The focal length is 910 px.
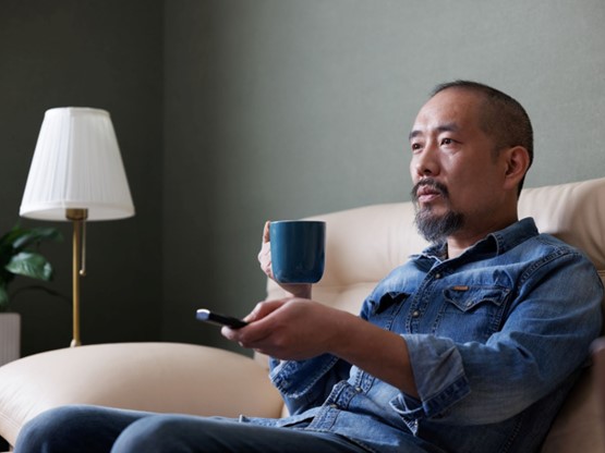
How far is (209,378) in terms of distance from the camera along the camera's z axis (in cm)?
191

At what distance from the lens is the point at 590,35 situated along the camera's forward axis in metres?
1.82

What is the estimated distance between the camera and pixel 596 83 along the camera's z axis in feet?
5.92

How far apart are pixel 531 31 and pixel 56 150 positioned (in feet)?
4.40

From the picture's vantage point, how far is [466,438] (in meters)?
1.24

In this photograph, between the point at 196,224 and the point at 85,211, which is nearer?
the point at 85,211

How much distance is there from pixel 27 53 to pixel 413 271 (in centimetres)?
210

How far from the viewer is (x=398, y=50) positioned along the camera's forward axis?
2363mm

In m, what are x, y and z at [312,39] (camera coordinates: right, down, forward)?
(0.03, -0.56, 2.70)

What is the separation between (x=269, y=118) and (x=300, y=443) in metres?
1.83

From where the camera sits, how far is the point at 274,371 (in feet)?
4.93

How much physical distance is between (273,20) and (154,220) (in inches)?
37.2

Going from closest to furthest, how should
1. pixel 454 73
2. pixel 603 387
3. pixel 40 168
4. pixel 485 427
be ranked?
1. pixel 603 387
2. pixel 485 427
3. pixel 454 73
4. pixel 40 168

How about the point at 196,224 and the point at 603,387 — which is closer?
the point at 603,387

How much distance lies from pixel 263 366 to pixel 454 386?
1.01 m

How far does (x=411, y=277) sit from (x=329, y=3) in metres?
1.35

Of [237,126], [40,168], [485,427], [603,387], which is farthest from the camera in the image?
[237,126]

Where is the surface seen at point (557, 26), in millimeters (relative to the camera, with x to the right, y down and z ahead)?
(537, -421, 1904)

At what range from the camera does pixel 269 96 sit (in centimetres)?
287

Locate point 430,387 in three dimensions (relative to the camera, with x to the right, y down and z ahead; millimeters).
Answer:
(160, 201, 1134)

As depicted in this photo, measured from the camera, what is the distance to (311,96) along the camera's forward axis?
8.84ft

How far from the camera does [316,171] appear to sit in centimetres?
265

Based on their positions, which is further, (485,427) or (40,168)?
(40,168)
